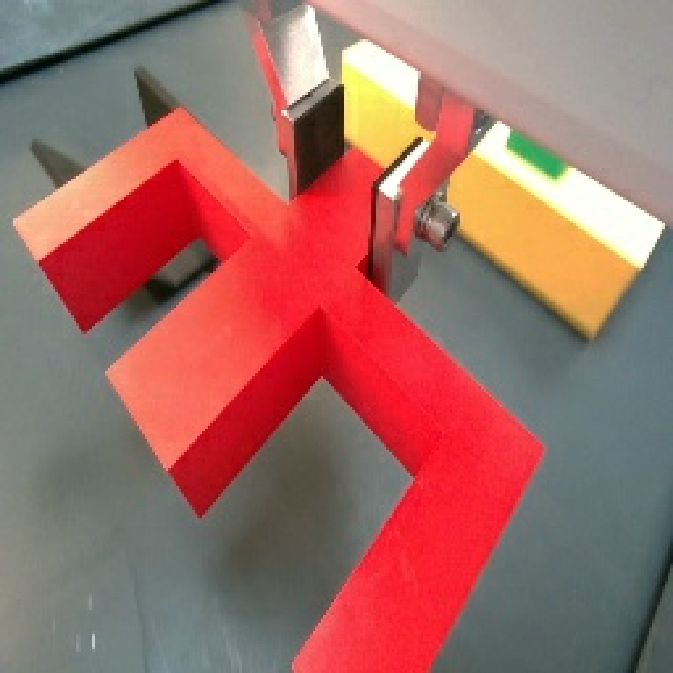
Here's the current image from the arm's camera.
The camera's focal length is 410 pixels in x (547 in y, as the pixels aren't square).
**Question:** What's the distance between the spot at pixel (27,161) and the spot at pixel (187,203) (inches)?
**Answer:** 9.5 in

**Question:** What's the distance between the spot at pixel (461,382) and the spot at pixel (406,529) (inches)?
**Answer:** 1.4 in

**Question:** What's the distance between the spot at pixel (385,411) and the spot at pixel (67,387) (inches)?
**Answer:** 7.6 in

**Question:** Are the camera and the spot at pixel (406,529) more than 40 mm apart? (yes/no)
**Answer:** yes

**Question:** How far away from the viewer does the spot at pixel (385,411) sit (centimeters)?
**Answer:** 12.8 cm

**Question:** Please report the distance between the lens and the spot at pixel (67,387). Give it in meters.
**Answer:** 0.229 m

